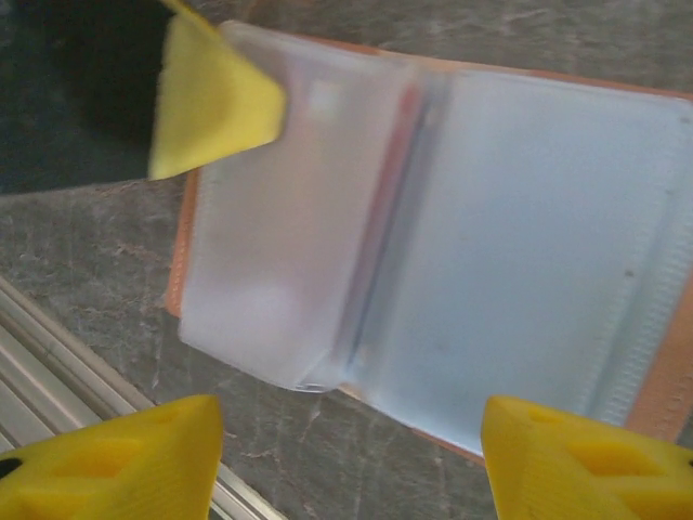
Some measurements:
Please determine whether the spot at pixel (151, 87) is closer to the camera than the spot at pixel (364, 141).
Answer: yes
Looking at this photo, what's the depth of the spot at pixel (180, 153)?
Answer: roughly 96mm
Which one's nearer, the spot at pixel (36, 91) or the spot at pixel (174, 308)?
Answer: the spot at pixel (36, 91)
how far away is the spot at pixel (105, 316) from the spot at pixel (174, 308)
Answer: roughly 44mm
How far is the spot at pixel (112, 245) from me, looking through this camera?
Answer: roughly 183mm
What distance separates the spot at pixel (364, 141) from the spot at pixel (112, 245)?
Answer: roughly 130mm
